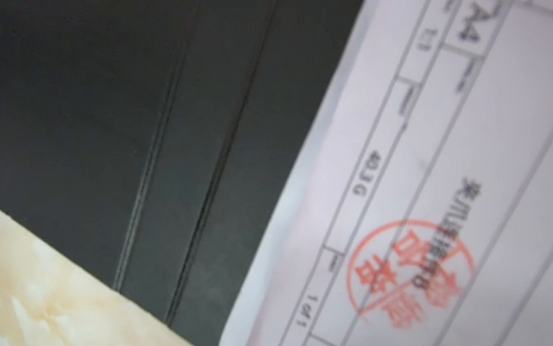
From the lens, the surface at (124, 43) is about 0.096 meters away.
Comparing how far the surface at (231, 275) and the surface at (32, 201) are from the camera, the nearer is the surface at (231, 275).
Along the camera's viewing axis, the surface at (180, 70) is 0.091 meters out.
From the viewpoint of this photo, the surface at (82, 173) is 0.103 meters away.
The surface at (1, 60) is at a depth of 0.111 meters.
